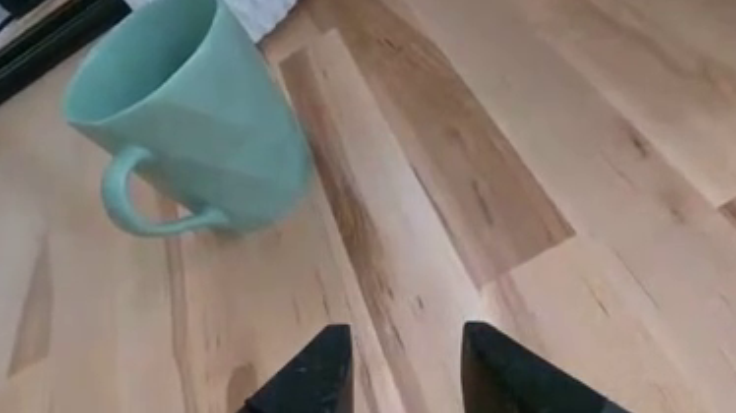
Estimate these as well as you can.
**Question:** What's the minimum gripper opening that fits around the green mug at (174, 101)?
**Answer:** The green mug at (174, 101) is approximately 8.3 cm in width.

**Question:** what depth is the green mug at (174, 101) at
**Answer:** The distance from the camera to the green mug at (174, 101) is 26.4 cm.

